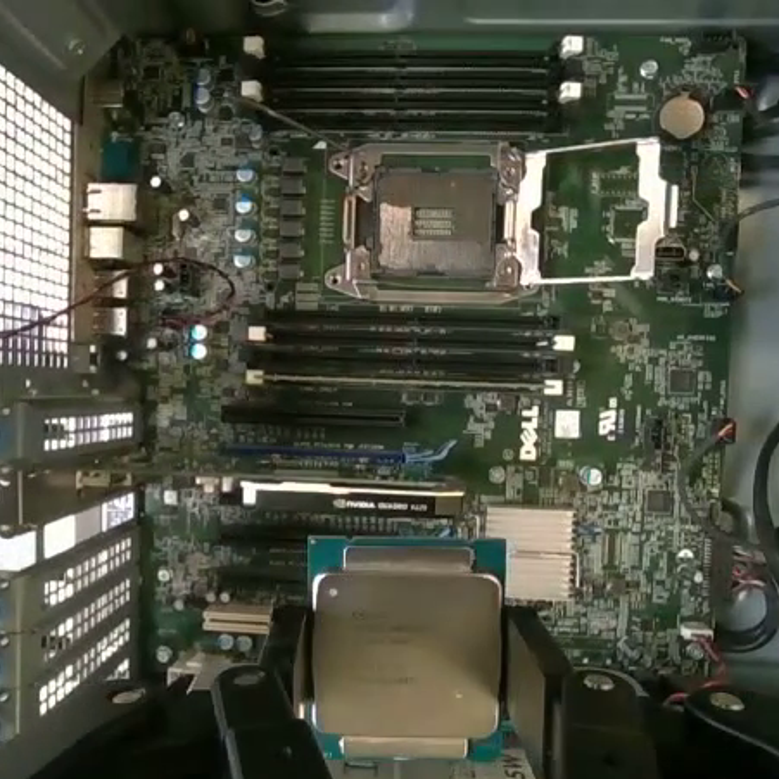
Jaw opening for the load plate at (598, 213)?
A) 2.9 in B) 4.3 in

A

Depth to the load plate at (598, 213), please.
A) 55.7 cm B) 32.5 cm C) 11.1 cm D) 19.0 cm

B

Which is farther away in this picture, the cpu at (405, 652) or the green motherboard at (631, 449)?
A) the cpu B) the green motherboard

B

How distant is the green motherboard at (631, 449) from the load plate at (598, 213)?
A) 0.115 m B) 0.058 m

A

